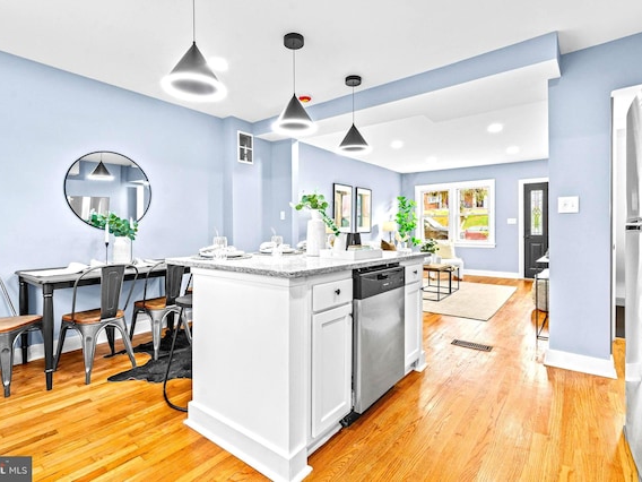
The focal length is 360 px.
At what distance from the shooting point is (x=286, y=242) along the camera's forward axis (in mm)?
5227

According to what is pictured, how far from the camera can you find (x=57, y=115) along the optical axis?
3.19 meters

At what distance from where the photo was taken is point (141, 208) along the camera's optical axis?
386cm

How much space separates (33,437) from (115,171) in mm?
2527

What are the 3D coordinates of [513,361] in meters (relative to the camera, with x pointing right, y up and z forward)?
(1.63, -1.02, 3.05)

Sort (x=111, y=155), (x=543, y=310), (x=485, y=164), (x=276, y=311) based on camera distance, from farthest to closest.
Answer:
(x=485, y=164) → (x=543, y=310) → (x=111, y=155) → (x=276, y=311)

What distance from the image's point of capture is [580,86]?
9.45 ft

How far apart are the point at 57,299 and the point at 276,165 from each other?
10.2ft

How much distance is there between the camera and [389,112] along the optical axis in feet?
12.7

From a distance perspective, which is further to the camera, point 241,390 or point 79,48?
point 79,48

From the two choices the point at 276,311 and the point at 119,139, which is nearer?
the point at 276,311

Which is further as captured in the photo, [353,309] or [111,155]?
[111,155]

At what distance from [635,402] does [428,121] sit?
402 centimetres

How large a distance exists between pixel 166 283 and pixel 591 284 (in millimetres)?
3504

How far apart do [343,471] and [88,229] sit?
3.21 m

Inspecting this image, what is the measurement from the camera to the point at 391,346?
2315mm

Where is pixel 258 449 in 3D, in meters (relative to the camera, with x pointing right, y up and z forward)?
(-0.30, -1.00, 1.70)

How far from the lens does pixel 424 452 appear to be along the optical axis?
182 centimetres

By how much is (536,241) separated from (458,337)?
5203 mm

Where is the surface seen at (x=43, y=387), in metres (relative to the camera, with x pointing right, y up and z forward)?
(-2.00, -1.05, 2.53)

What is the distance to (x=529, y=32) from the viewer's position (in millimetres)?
2695

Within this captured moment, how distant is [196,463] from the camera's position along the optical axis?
1.71 m

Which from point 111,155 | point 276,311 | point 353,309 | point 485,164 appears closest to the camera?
point 276,311
